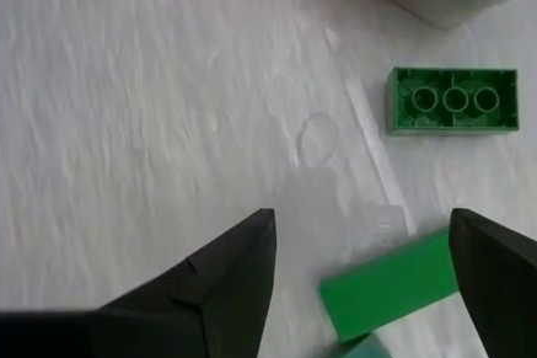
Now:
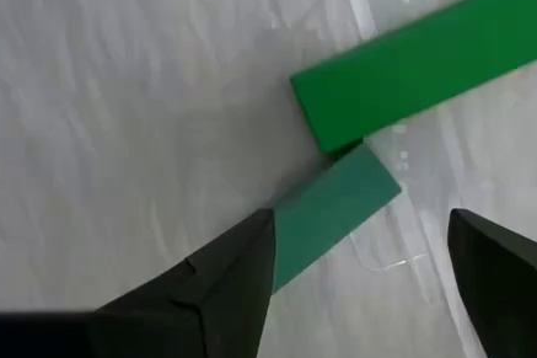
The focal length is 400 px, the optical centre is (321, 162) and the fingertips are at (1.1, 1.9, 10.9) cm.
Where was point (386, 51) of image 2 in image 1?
[381, 269]
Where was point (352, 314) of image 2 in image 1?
out of view
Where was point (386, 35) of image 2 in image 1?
[379, 258]
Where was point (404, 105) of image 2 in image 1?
[397, 308]
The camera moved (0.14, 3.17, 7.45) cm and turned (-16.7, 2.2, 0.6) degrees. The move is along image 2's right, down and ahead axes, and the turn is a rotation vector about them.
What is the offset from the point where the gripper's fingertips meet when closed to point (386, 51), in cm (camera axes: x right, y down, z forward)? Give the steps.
In image 1: (381, 269)
Lens distortion: small
Without the rotation = (381, 269) rotated by (16.7, -2.2, -0.6) degrees = (364, 149)
Disparity in y = 149 - 51 = 98 px
Pixels from centre = 149 - 162 = -13 px
Depth = (focal length * move down - pixels from centre * move ahead) / disparity = (400 * 3.17 - (-13) * 7.45) / 98 = (1268 - (-96.85)) / 98 = 1364.85 / 98 = 13.9 cm
Right of the camera = (x - centre x) * depth / focal length = (386 - 321) * 13.9 / 400 = 2.3 cm
Down from the camera = (y - centre y) * depth / focal length = (51 - 162) * 13.9 / 400 = -3.9 cm
Offset = (right, down, depth) - fingertips = (2.3, -3.9, 13.9) - (1.1, 1.9, 10.9) = (1.2, -5.8, 3.0) cm
Between the fingers? no
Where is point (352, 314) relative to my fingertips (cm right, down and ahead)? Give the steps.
In image 1: out of view, so can't triangulate
Depth by eye ~ 17.3 cm
Right of the camera = (x - centre x) * depth / focal length = (352 - 321) * 17.3 / 400 = 1.3 cm
Down from the camera = (y - centre y) * depth / focal length = (314 - 162) * 17.3 / 400 = 6.6 cm
Offset = (right, down, depth) - fingertips = (1.3, 6.6, 17.3) - (1.1, 1.9, 10.9) = (0.2, 4.7, 6.4) cm
Between the fingers? no
